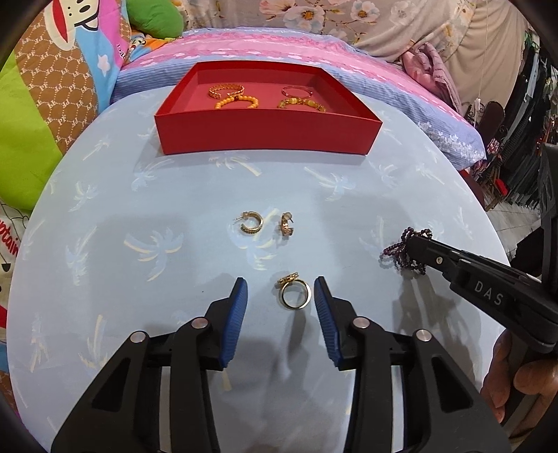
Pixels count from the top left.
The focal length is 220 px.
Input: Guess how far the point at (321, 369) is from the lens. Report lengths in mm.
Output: 111
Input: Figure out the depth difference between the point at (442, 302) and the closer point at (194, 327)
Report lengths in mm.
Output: 70
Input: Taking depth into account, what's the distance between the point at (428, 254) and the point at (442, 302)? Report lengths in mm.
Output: 60
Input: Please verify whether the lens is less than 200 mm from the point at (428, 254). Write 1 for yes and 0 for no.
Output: 1
